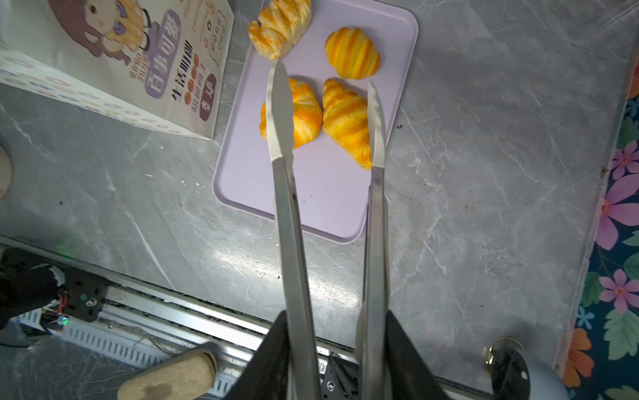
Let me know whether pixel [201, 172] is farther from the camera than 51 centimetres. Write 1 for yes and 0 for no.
0

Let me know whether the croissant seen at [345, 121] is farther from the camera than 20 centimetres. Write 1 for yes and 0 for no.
1

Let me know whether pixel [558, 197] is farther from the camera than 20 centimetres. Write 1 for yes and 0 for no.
1

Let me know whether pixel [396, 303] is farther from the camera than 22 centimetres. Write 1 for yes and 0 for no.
1

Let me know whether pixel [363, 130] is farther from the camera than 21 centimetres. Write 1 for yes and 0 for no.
1

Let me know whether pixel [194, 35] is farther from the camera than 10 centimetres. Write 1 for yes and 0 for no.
1

